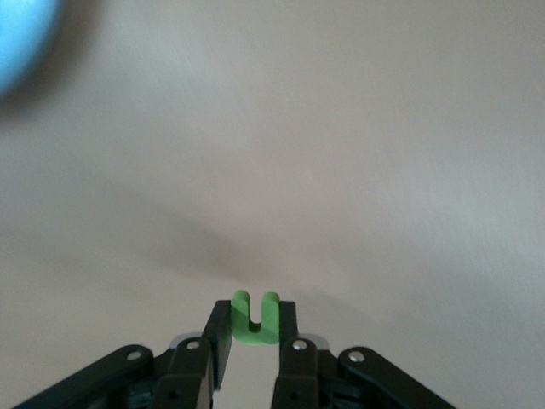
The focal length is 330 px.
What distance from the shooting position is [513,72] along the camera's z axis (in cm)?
18.9

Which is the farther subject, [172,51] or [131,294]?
[131,294]

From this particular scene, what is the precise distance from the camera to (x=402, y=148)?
0.198 meters

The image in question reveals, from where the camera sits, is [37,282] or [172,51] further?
[37,282]

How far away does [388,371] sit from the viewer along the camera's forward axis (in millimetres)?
102

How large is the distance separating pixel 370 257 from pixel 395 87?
4.09 inches

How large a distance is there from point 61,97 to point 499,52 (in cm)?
26.3

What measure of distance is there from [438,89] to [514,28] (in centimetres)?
5.2

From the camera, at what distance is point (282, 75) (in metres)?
0.196

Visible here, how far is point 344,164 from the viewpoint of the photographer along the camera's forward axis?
0.659 ft

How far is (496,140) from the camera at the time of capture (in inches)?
7.65

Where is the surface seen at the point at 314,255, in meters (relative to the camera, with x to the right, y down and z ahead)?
(0.025, 0.030, 0.210)

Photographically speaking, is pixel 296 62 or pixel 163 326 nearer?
pixel 296 62

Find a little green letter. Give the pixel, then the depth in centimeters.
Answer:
(271,323), 14.5 centimeters

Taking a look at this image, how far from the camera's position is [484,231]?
0.664 feet

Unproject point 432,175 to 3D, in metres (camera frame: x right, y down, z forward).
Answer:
(0.095, -0.020, 0.199)

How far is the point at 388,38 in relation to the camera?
0.623 ft

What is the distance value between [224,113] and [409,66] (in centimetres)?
11.2
